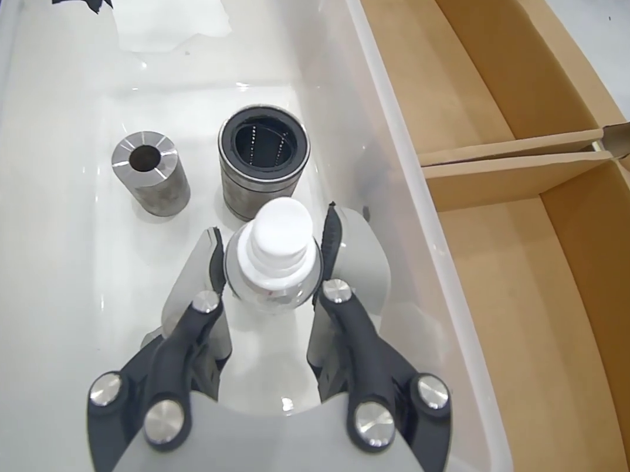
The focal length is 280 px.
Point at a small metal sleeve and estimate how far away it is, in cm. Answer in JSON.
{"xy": [150, 172], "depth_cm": 16.2}
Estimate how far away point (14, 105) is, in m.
0.141
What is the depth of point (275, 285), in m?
0.096
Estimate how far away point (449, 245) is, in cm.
23.0
